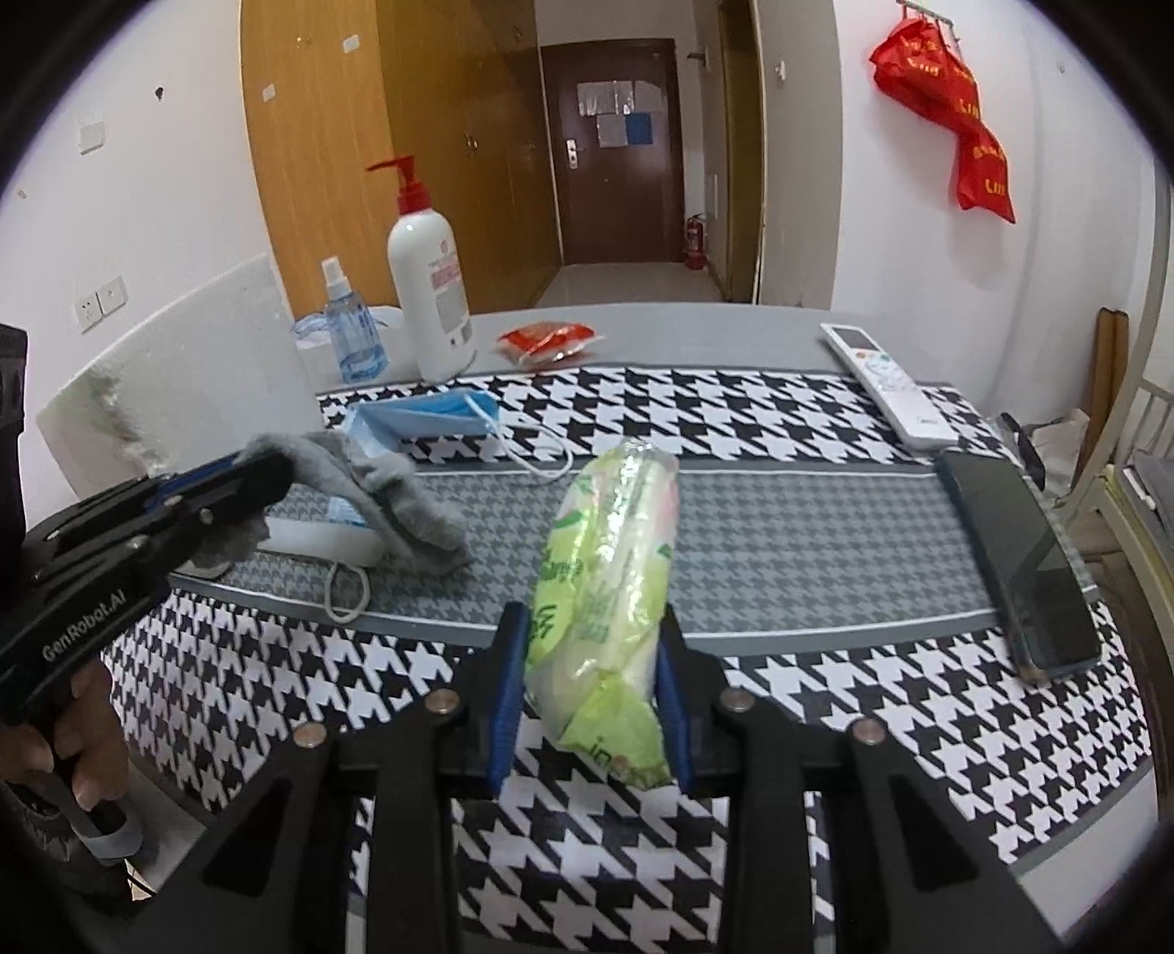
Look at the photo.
To widen the gap between the remote and the sock near 412,505 by moving only the sock near 412,505, should it be shoved left or right in the image?
[A] left
[B] right
Answer:
[A] left
In a top-to-bottom list of what's in the photo, would the white bar be placed after the remote?
[A] no
[B] yes
Answer:
[B] yes
Which would a tape measure from the camera show a smaller reading for, the remote or the sock near 412,505?
[A] the sock
[B] the remote
Answer:
[A] the sock
If the photo were flipped upside down, which of the remote or the white bar would end up nearer the bottom edge?
[A] the remote
[B] the white bar
Answer:
[A] the remote
Which one, the remote or the sock near 412,505, is not the leftmost of the two?
[A] the remote
[B] the sock
Answer:
[A] the remote
Should the operator aim the camera further right or left to push the white bar out of the frame sooner?
[A] left
[B] right
Answer:
[B] right
